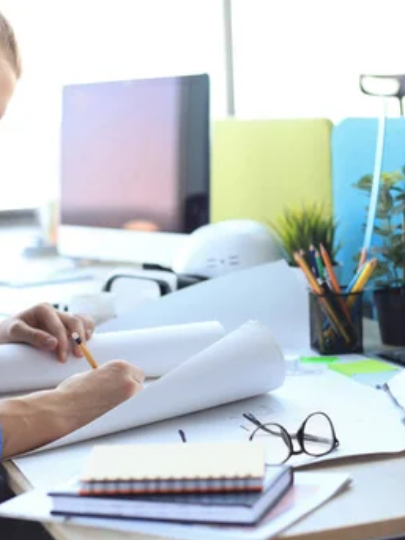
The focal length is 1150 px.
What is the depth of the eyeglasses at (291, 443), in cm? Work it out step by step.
Opposite edges: (247, 438), (337, 436)
Real size across the view ≈ 10.3 cm
Apparent size = √((337 - 247)² + (438 - 436)²) = 90 px
Distance = focal length · real size / apparent size = 1150 · 10.3 / 90 = 131.6 cm
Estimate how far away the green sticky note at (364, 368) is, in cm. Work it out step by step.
Opposite edges: (332, 370), (393, 364)
Real size across the view ≈ 9.1 cm
Apparent size = √((393 - 332)² + (370 - 364)²) = 61 px
Distance = focal length · real size / apparent size = 1150 · 9.1 / 61 = 171.6 cm
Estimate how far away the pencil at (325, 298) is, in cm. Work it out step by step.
Opposite edges: (295, 250), (351, 341)
Real size across the view ≈ 17.0 cm
Apparent size = √((351 - 295)² + (341 - 250)²) = 107 px
Distance = focal length · real size / apparent size = 1150 · 17.0 / 107 = 182.7 cm
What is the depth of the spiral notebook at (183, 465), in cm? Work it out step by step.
Opposite edges: (82, 471), (265, 466)
Real size across the view ≈ 17.0 cm
Apparent size = √((265 - 82)² + (471 - 466)²) = 183 px
Distance = focal length · real size / apparent size = 1150 · 17.0 / 183 = 106.8 cm
